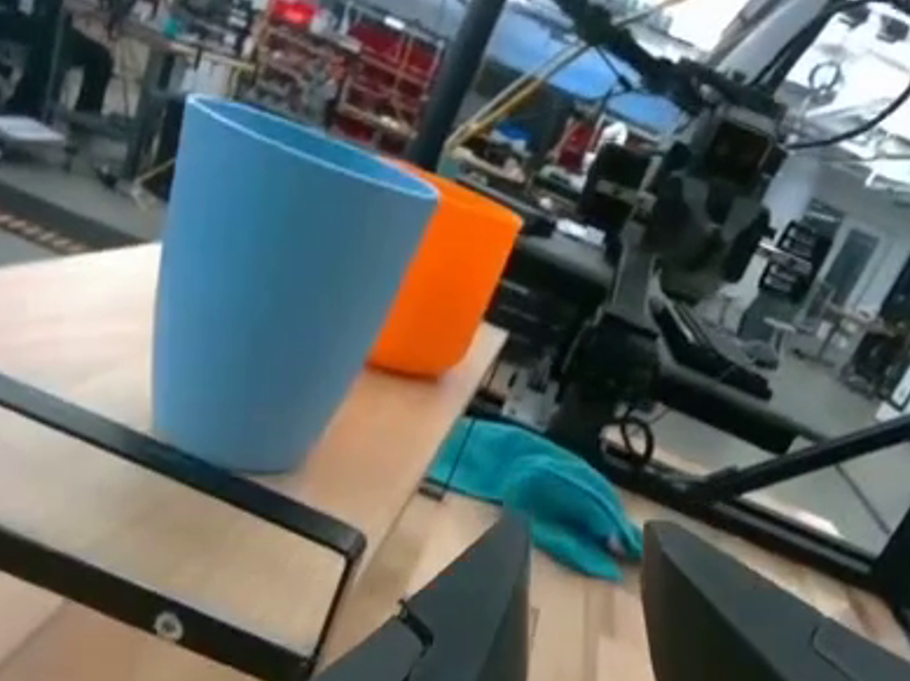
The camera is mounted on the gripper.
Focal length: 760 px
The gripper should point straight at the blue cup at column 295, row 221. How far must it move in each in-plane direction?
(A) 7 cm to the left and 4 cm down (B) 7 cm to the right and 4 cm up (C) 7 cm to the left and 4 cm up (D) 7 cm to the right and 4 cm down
(C) 7 cm to the left and 4 cm up
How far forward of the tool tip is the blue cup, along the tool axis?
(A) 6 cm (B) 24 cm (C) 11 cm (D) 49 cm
(C) 11 cm
